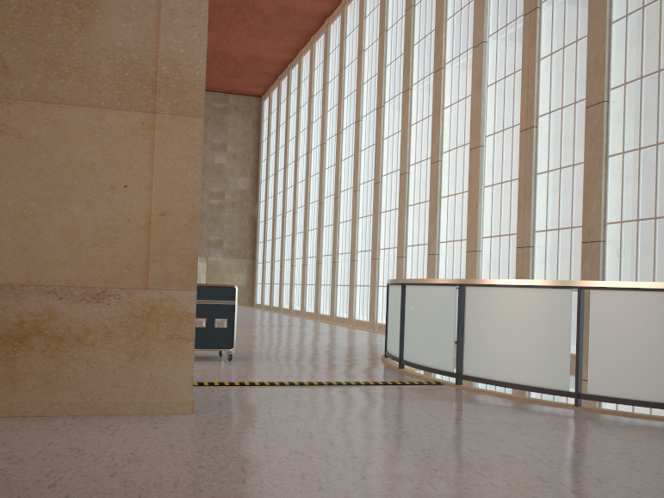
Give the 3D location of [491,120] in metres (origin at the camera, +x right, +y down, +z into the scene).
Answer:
(5.23, -4.22, 24.99)

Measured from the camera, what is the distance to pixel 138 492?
557 cm

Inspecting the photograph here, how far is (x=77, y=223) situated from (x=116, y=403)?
211 centimetres

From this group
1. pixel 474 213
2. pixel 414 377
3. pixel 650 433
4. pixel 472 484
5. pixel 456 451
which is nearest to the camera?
pixel 472 484

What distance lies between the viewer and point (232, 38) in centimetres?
4951

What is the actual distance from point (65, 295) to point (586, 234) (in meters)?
14.3

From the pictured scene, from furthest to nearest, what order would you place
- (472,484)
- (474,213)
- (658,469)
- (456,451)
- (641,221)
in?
(474,213)
(641,221)
(456,451)
(658,469)
(472,484)

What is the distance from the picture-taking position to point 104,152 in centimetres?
890

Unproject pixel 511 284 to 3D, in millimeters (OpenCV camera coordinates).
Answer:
(2722, 541, 11434)

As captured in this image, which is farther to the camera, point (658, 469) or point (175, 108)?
point (175, 108)

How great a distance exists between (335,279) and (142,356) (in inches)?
1263

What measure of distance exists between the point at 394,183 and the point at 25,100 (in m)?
25.5

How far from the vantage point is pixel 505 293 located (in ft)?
38.0

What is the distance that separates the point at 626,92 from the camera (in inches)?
722

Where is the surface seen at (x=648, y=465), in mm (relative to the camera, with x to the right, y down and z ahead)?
(2932, 2009, 6935)

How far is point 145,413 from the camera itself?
8.85 metres

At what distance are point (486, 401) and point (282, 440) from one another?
424cm

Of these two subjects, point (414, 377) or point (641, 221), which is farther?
point (641, 221)

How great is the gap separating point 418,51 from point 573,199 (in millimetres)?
13312

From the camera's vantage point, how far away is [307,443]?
7504 mm

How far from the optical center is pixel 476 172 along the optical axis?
25479 millimetres

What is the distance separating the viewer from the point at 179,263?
9.06 meters

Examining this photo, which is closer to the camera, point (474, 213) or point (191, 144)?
point (191, 144)
